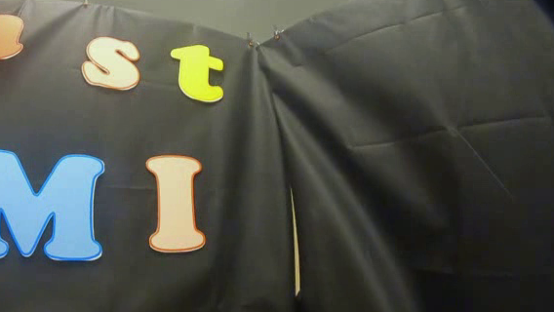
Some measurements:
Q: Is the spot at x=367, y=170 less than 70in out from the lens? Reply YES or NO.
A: YES
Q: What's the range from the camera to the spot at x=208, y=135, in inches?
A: 38.0in
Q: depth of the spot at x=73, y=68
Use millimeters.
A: 739mm
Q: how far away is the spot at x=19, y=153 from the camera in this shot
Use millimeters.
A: 548mm
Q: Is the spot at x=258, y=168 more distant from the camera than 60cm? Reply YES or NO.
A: YES
